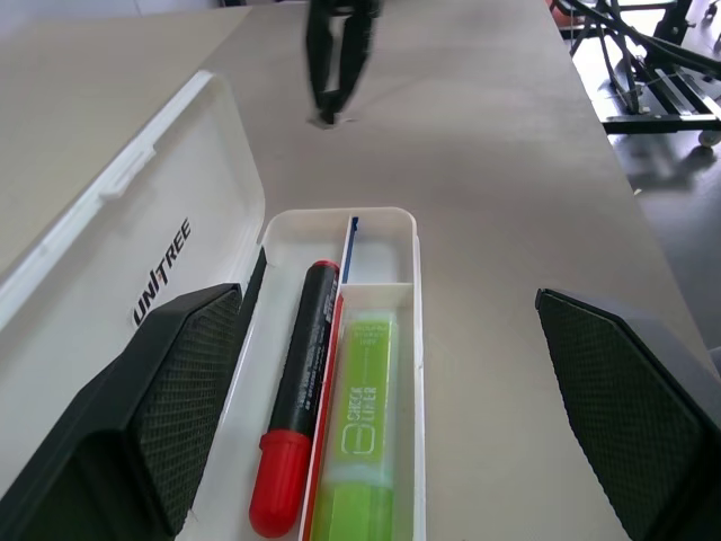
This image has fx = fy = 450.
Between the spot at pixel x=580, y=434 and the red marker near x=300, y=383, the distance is 4.0 inches.
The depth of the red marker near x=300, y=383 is 6.4 inches.
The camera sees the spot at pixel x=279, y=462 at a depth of 5.7 inches.
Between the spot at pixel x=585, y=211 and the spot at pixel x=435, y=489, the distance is 6.8 inches.
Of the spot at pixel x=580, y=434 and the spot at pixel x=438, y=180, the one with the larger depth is the spot at pixel x=438, y=180.
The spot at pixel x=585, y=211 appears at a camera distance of 9.6 inches.
